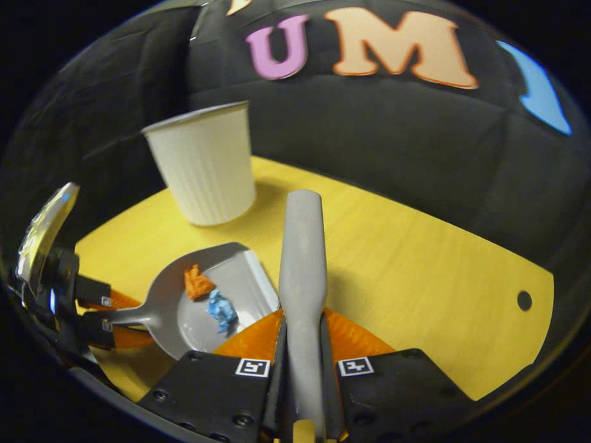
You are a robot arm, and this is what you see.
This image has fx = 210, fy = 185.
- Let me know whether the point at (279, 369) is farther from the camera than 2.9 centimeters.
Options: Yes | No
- Yes
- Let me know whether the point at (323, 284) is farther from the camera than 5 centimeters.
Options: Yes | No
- Yes
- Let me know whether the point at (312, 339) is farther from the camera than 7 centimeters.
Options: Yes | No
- Yes
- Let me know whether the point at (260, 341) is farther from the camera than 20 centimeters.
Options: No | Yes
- No
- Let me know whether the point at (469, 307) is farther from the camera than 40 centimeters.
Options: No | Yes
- No
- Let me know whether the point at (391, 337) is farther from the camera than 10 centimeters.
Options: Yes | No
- Yes
